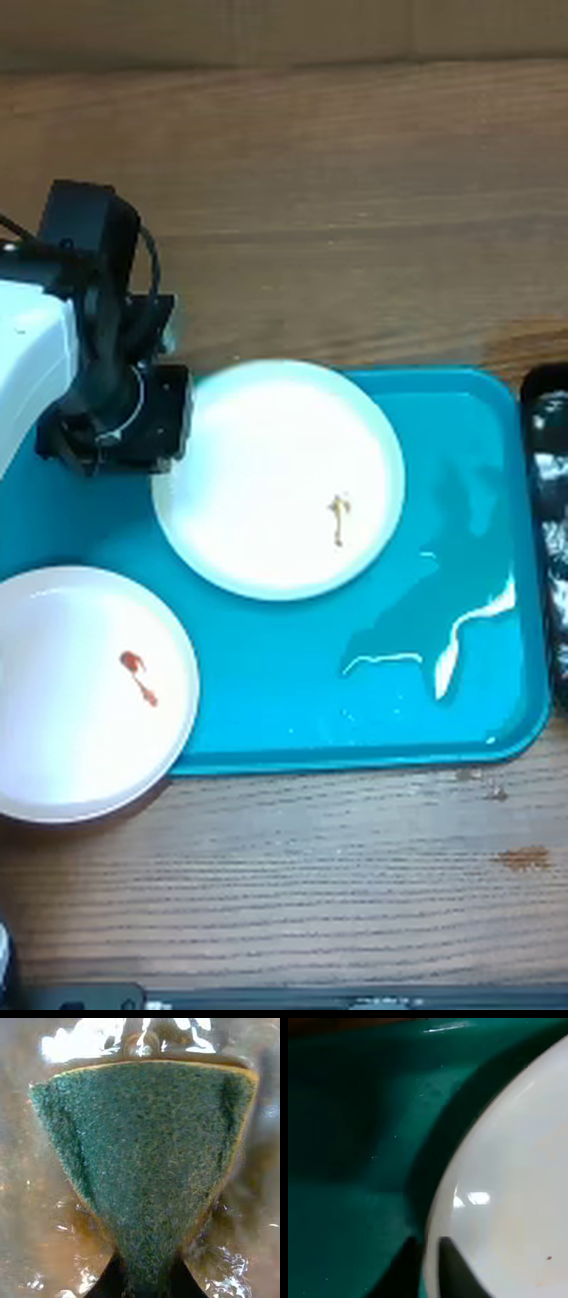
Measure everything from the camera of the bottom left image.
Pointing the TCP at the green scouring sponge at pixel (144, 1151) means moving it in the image up.
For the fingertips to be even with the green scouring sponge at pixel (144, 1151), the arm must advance 0.5 cm.
